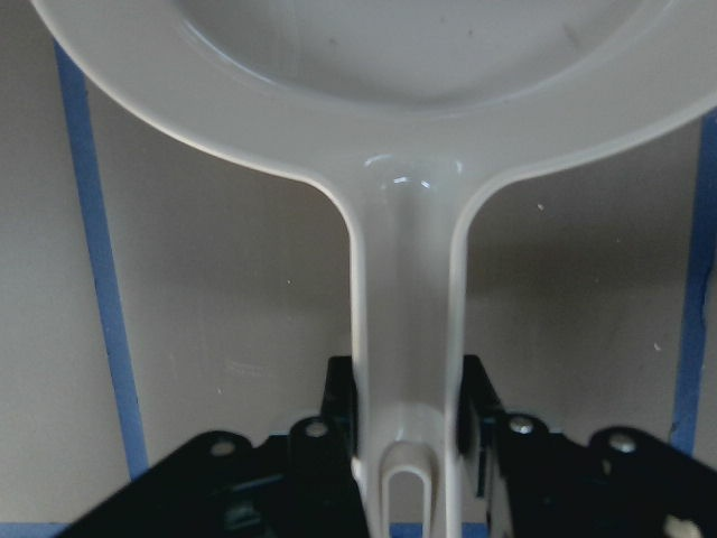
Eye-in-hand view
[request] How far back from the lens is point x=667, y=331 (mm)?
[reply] Approximately 210 millimeters.
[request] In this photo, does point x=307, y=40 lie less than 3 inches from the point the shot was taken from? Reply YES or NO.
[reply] NO.
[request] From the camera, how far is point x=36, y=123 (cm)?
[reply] 20.3 centimeters, roughly.
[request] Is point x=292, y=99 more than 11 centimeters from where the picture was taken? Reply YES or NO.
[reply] YES.
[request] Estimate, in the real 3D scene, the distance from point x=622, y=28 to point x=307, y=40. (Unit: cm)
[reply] Just about 10.3 centimeters.
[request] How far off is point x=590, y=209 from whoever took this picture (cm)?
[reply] The camera is 20.1 centimeters from point x=590, y=209.
